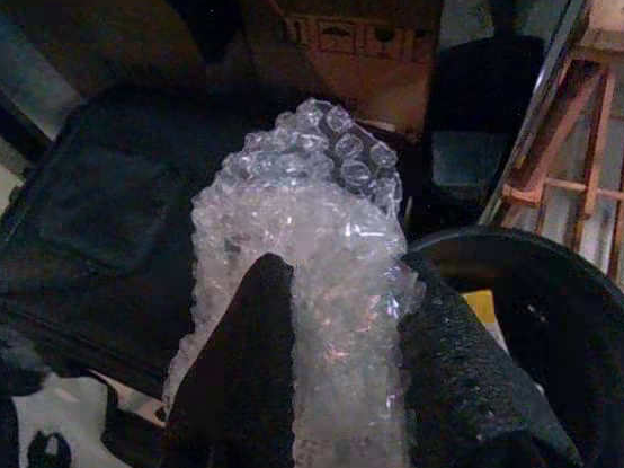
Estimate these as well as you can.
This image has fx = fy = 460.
- Determine the distance from the point at [501, 151] to the point at [609, 425]. I need it in inches. Round it.
= 11
- Determine the distance from the point at [333, 413] to the point at [552, 125]. I need it in inches. Round it.
= 13
- Determine the distance from the point at [68, 129] to the point at [519, 113]. I need it in inches. Round it.
= 20
- does the point at [609, 425] sit further than 30 inches away from the lens
= No
- distance from camera to the point at [552, 125]? I need it in inches. Round it.
= 13
- depth from camera for the point at [333, 413]
I need it in inches. Round it.
= 3
- Which is farther from the spot the photo was taken from, the point at [357, 391] or the point at [519, 113]?
= point at [519, 113]
